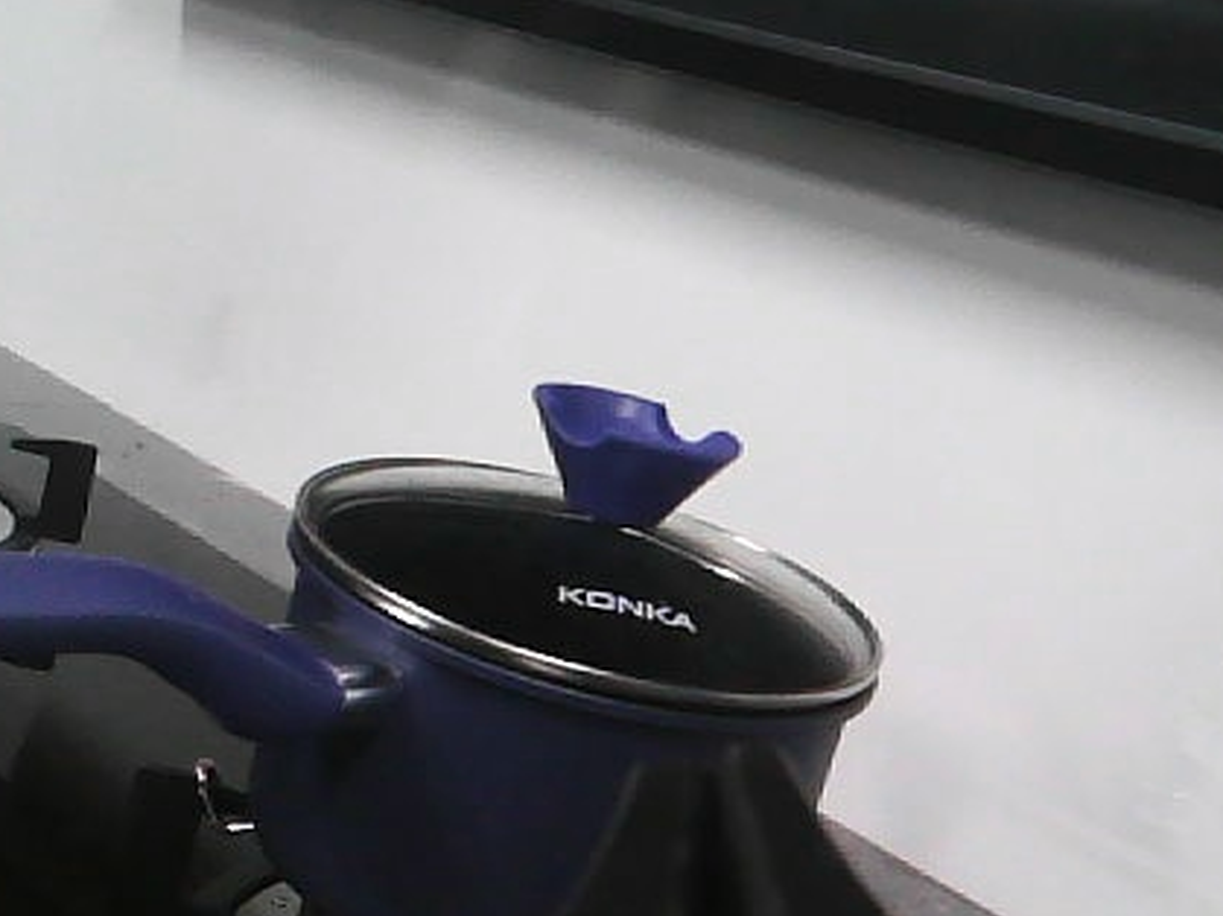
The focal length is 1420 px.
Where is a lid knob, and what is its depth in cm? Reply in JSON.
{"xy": [629, 453], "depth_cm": 35.4}
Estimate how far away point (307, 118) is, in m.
0.874
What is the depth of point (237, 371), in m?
0.922
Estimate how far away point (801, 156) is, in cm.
67.1
